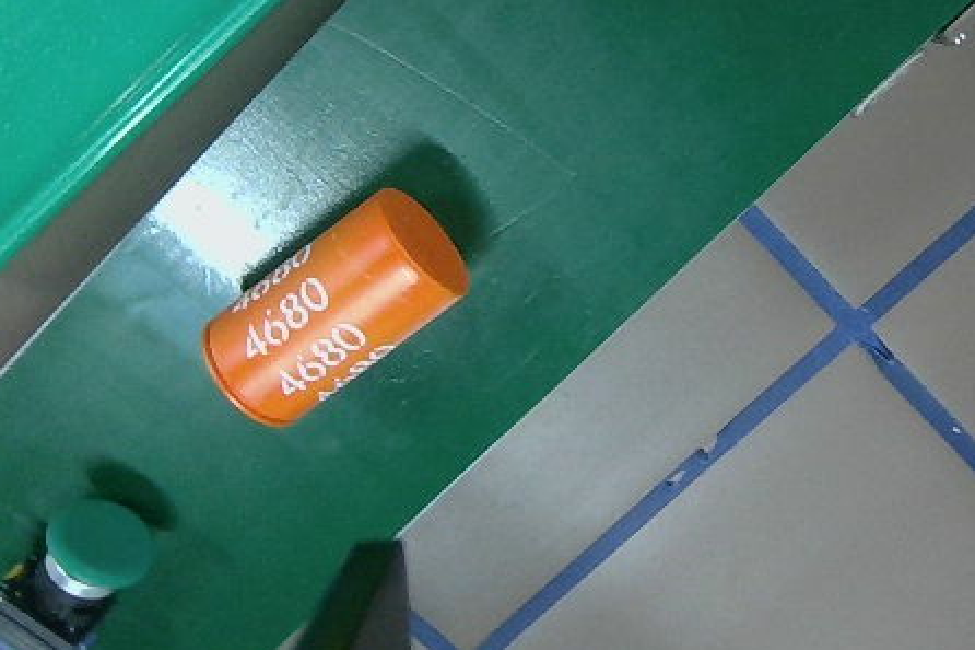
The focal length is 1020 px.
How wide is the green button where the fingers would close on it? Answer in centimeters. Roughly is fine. 4 centimetres
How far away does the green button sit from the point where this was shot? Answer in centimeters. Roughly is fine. 38 centimetres
